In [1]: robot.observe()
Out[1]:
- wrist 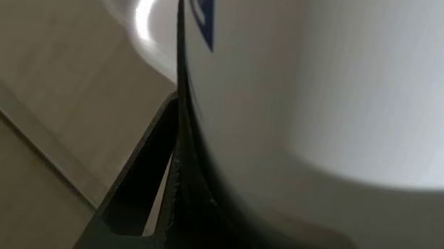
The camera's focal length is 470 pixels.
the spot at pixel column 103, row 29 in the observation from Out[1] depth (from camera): 62 cm
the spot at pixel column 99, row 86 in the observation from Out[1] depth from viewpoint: 63 cm
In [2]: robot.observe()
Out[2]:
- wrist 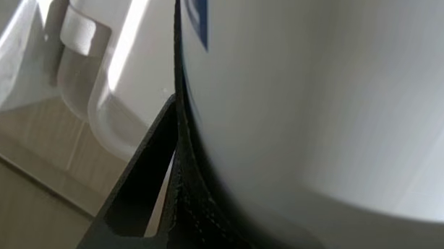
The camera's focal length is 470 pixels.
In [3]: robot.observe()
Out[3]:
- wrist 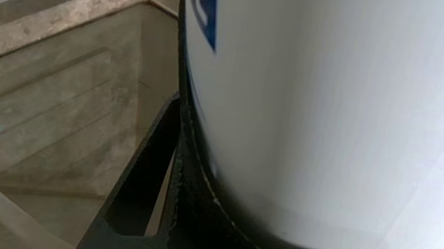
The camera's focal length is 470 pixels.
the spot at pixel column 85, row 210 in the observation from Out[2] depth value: 70 cm
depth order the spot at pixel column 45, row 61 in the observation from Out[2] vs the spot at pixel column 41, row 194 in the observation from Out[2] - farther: the spot at pixel column 41, row 194 in the observation from Out[2]
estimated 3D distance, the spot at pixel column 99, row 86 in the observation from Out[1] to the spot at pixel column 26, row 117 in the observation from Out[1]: 12 cm
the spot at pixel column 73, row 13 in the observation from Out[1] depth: 62 cm
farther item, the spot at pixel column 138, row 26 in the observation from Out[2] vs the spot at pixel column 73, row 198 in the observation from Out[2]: the spot at pixel column 73, row 198 in the observation from Out[2]
